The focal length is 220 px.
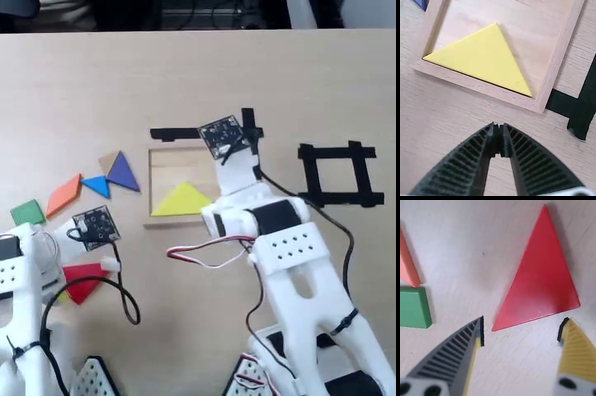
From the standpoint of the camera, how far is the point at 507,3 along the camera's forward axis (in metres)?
0.189

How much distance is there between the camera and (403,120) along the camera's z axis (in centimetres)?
19.8

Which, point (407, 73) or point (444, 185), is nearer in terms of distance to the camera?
point (444, 185)

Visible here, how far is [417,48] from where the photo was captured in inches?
7.41

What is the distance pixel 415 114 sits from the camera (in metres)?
0.198

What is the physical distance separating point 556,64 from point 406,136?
0.145 meters

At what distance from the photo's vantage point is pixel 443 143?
197mm

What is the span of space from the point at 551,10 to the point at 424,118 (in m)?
0.146

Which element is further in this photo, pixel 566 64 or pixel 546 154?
pixel 566 64

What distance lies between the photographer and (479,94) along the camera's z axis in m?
0.194

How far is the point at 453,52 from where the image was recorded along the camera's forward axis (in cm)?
18.4

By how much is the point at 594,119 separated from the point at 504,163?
3.49 inches

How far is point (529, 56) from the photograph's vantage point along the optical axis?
0.189 meters

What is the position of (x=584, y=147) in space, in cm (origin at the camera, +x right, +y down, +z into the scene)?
(7.8, 4.4, 19.1)

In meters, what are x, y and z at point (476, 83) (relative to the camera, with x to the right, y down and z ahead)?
(-0.018, -0.012, 0.186)

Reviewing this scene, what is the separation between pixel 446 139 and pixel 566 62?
0.127m

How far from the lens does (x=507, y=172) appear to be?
0.195m

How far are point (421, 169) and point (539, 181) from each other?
0.144 metres

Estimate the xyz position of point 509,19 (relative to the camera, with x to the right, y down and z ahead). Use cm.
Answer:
(1.0, -6.7, 18.9)

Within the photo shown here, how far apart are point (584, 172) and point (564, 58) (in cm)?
10.3

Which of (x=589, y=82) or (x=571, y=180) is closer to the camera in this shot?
(x=571, y=180)
